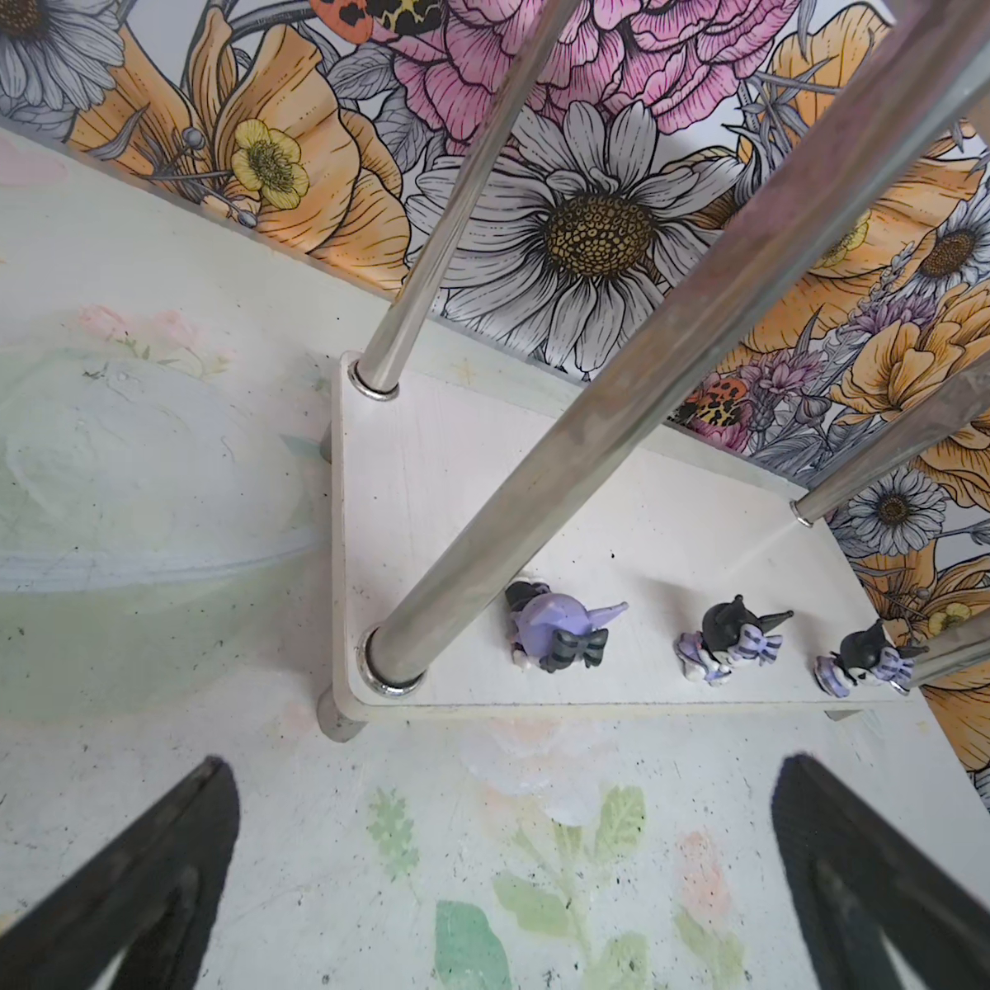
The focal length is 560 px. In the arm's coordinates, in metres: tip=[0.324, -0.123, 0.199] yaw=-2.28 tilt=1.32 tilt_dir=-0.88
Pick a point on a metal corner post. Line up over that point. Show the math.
Metal corner post: at (896, 108)
Going straight down, the gripper lands at: (235, 962)
Offset right in the image ≈ 0.013 m
Offset up in the image ≈ 0.071 m
Image right, in the arm's axes = (cos(yaw), sin(yaw)) = (cos(-2.28), sin(-2.28)) = (-0.651, -0.759)
Image up, in the arm's axes = (-sin(yaw), cos(yaw)) = (0.759, -0.651)
Move = offset right × image right + offset up × image up = 0.013 × (-0.651, -0.759) + 0.071 × (0.759, -0.651) = (0.045, -0.056) m
Goal = tip + move = (0.324, -0.123) + (0.045, -0.056) = (0.369, -0.179) m
Distance to move = √(0.045² + (-0.056)²) = 0.072 m
Already lined up (within 0.02 m)? 0.072 ≥ 0.02, so no
